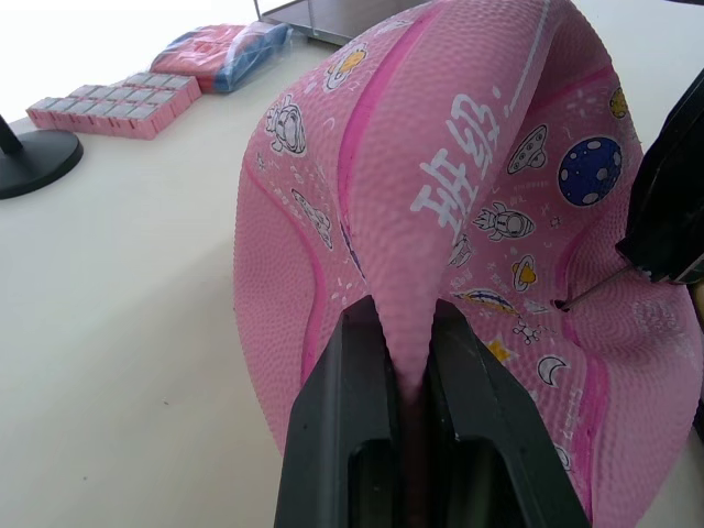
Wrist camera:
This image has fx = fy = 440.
The spot at pixel (246, 232) is how far from the camera? (Unit: cm) Round it. Say it as you would aloud.
=> fifteen centimetres
The spot at pixel (459, 154) to the spot at pixel (627, 450), how far? (Unit: cm) Round it. Say it as you would aloud.
=> nine centimetres
What's the z-distance of the spot at pixel (558, 199) from the camera? (Unit: cm) Round it. Say it as you would aloud.
=> fifteen centimetres
Hey, which is nearer the camera, the spot at pixel (459, 154) or the spot at pixel (246, 92)?
=> the spot at pixel (459, 154)
Which of the spot at pixel (627, 450) and the spot at pixel (427, 326) is at the greater distance from the camera?
=> the spot at pixel (627, 450)
Report the point-to-point distance between the spot at pixel (246, 92) and the spot at pixel (246, 232). (Unit: cm) Round it. Say it as you would aloud.
=> thirty-six centimetres
Is the spot at pixel (366, 358) less than 5 centimetres from the camera?
=> no
how far between the spot at pixel (558, 199) and the spot at pixel (427, 326)
(Unit: cm) Round it. Say it as you would aloud.
=> eleven centimetres
